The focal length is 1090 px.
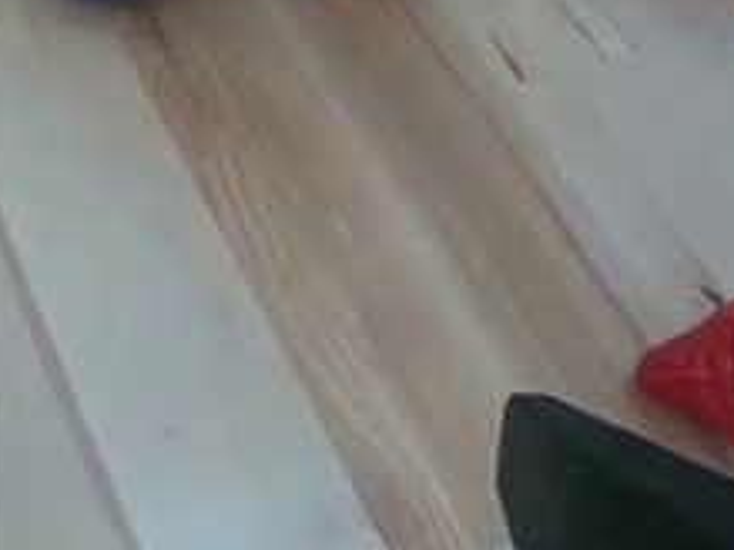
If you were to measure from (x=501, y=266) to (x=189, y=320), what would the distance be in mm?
74

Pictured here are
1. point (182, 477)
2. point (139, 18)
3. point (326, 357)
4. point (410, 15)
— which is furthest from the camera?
point (410, 15)

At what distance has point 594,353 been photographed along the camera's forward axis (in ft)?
0.82

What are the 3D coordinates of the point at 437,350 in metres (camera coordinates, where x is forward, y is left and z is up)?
(0.239, -0.014, -0.016)

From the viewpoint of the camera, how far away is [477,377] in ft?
0.78

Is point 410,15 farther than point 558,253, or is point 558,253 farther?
point 410,15

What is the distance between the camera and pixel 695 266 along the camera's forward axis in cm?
27.3

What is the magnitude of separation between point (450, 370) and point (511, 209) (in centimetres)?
4.8

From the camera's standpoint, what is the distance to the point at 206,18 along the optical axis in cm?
26.8

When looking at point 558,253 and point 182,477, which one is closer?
point 182,477

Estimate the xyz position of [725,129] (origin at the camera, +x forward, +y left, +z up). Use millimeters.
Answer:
(301, -89, 37)

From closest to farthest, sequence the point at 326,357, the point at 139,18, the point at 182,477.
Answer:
1. the point at 182,477
2. the point at 326,357
3. the point at 139,18

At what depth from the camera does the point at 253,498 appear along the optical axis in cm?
20.8

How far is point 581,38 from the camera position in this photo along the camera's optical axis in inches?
11.95

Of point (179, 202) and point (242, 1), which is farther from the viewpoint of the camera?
point (242, 1)

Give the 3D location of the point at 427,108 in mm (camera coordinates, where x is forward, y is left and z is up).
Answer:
(274, -13, 41)

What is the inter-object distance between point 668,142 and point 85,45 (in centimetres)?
14.7

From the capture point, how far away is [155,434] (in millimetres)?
208

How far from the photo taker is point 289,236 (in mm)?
242

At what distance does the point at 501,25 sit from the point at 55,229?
0.14 metres

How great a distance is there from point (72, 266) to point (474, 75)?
0.12 m

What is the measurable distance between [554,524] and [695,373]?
146 millimetres

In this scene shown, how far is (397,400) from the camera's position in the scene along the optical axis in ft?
0.75
